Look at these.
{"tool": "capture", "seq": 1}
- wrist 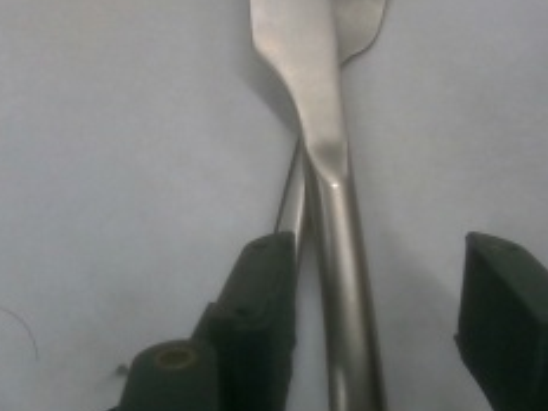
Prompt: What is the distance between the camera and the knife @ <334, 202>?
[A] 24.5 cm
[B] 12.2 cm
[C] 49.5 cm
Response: [B] 12.2 cm

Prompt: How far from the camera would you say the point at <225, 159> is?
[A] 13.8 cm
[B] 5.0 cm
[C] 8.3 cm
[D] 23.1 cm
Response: [A] 13.8 cm

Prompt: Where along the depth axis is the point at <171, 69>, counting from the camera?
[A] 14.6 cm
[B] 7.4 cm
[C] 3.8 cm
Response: [A] 14.6 cm

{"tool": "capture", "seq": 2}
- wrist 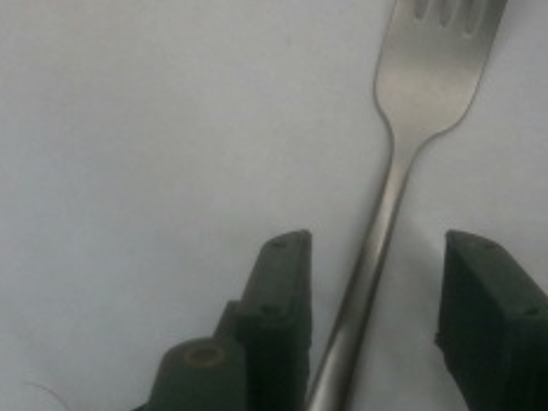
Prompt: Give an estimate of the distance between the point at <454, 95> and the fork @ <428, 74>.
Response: 0.8 cm

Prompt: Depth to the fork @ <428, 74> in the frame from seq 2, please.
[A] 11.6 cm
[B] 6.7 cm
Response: [A] 11.6 cm

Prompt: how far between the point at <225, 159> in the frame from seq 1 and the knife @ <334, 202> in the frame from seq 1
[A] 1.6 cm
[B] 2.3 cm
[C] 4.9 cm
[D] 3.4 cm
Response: [D] 3.4 cm

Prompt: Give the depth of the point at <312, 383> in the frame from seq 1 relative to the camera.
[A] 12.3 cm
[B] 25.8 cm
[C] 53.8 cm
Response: [A] 12.3 cm

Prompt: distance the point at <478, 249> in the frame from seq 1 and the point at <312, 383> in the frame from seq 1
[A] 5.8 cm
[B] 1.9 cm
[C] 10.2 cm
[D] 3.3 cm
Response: [A] 5.8 cm

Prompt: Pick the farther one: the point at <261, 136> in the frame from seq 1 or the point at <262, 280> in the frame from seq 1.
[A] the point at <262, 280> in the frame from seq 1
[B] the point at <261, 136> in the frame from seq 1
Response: [B] the point at <261, 136> in the frame from seq 1

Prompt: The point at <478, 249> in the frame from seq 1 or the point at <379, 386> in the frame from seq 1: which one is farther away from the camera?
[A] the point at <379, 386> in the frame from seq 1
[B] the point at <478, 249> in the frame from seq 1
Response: [A] the point at <379, 386> in the frame from seq 1

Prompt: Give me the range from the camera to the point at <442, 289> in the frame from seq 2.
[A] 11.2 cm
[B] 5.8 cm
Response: [A] 11.2 cm

